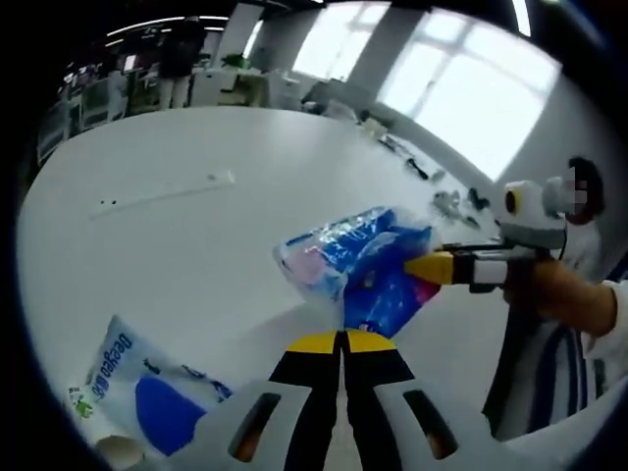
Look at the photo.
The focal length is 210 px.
Input: please estimate depth for the point at [368, 255]
In mm, please. Tell me briefly.
Output: 160 mm or so.
Input: Let me know the depth of the white table at pixel [197, 244]. In mm, please. Tell me briefly.
Output: About 228 mm from the camera.
Input: What's the length of the vector from the point at [194, 392] to the point at [226, 98] (mm)? Answer in a sentence.
Output: It comes to 4126 mm.
Input: Looking at this photo, what's the depth of the point at [223, 112] (mm)? Tell me briefly.
Output: Close to 581 mm.
Input: Need depth of the point at [194, 392] from the camera. In mm, please. Answer in a sentence.
Output: I'd estimate 118 mm.
Input: camera-to-point at [226, 98] minus camera-to-point at [475, 136] (mm)? Tell me briefly.
Output: By about 1120 mm.
Input: Order the point at [217, 245] and the point at [428, 79] by distance to the camera: which is closest? Tell me briefly.
Output: The point at [217, 245], I think.
